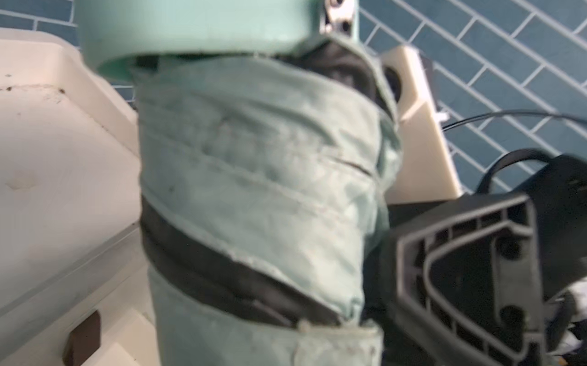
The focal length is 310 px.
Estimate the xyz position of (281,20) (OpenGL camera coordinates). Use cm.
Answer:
(-0.3, 3.0, -6.4)

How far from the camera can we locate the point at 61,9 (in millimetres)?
501

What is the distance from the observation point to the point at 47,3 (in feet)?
1.56

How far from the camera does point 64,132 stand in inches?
8.98

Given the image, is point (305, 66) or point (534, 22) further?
point (534, 22)

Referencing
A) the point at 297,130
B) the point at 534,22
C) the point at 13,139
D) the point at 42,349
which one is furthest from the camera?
the point at 534,22

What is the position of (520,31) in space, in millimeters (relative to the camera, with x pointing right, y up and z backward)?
(359, 226, -565)

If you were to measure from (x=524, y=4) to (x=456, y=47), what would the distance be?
0.317 ft

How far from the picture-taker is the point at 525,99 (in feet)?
1.94

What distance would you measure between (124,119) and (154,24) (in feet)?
0.76

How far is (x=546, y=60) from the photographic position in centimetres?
56.6

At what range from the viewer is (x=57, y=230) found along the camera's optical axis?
0.17 m

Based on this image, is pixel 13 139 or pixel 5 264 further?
pixel 13 139

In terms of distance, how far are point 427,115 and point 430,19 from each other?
54.6cm

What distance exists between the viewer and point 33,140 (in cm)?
20.4

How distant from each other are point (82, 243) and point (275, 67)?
0.18 metres

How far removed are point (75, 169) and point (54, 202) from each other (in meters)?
0.04

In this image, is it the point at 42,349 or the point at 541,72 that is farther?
the point at 541,72

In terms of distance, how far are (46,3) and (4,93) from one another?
38.0cm

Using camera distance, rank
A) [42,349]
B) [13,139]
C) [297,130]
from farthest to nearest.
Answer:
1. [13,139]
2. [42,349]
3. [297,130]

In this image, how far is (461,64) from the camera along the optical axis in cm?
60.5

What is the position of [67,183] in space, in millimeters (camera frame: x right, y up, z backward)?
(-157, 0, -196)

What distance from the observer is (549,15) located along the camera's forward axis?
551 millimetres
